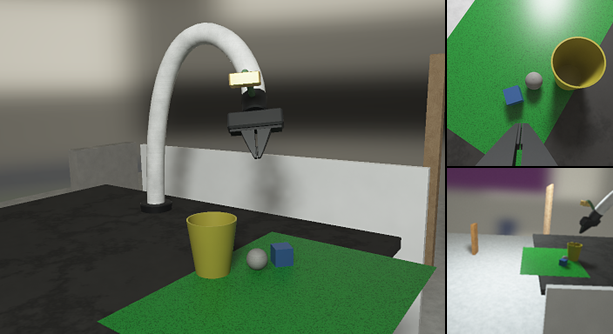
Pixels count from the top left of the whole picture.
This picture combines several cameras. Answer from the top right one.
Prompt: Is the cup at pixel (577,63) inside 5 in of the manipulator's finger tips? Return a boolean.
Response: false

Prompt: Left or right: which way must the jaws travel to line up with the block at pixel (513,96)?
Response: left

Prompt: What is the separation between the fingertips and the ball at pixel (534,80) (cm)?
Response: 17.5

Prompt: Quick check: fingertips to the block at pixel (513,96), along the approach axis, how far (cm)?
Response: 16.2

